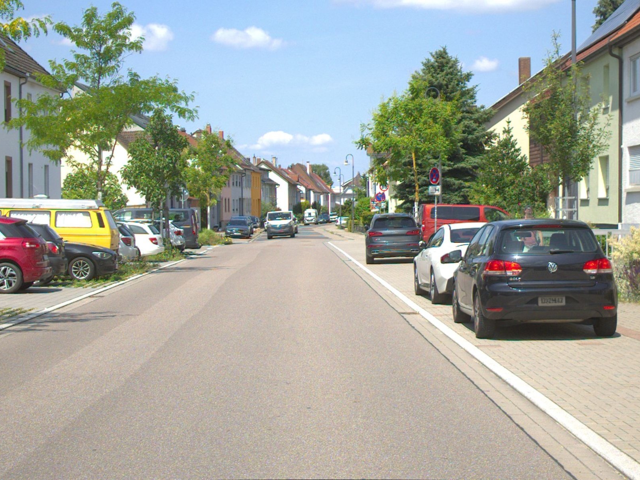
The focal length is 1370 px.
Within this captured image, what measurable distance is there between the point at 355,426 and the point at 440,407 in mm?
1190

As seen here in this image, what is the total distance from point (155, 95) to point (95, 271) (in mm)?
6215

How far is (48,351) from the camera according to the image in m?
16.1

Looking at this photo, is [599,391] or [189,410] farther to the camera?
[599,391]

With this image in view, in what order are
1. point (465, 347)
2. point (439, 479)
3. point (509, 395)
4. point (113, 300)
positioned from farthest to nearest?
point (113, 300) → point (465, 347) → point (509, 395) → point (439, 479)

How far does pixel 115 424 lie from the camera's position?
33.5 feet

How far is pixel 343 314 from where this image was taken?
2153cm

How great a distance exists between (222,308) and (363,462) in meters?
14.4

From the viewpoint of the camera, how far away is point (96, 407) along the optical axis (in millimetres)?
11087

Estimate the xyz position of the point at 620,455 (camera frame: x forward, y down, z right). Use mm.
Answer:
(8776, 1372, 1920)

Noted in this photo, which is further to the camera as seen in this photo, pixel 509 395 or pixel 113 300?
pixel 113 300

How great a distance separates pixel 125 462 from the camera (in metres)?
8.60

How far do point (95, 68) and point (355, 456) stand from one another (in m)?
31.7

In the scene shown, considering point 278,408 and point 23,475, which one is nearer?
point 23,475

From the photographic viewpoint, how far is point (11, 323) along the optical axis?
2020 centimetres

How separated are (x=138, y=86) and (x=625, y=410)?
91.9ft

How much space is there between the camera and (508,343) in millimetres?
16552

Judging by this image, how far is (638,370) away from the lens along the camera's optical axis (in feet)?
44.4

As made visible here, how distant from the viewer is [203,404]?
1117cm

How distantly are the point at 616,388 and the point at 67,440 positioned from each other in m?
5.16

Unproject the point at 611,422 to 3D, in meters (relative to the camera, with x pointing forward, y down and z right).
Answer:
(10.28, 1.36, 2.18)

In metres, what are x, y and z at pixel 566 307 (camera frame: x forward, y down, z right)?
(16.35, 0.79, 2.94)

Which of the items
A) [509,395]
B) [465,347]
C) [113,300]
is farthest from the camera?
[113,300]
